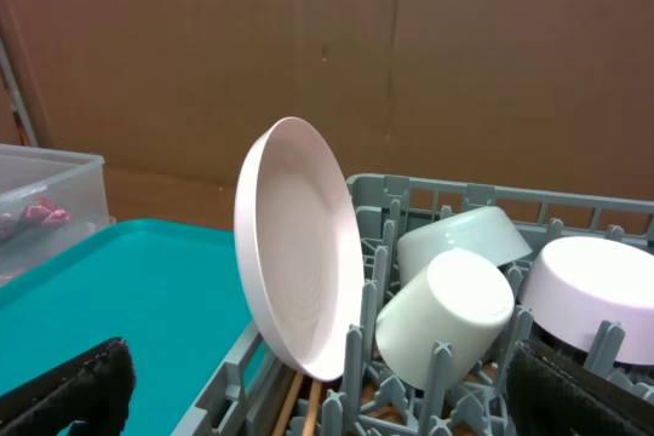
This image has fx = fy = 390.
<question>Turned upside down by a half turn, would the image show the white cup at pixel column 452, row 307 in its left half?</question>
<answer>yes</answer>
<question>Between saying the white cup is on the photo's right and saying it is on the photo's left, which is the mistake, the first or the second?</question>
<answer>the second</answer>
